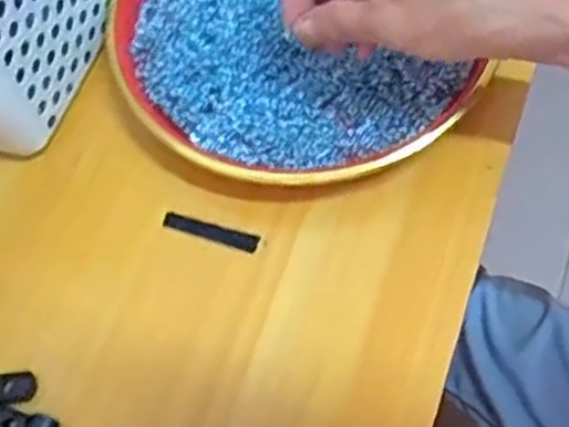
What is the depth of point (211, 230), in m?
0.41
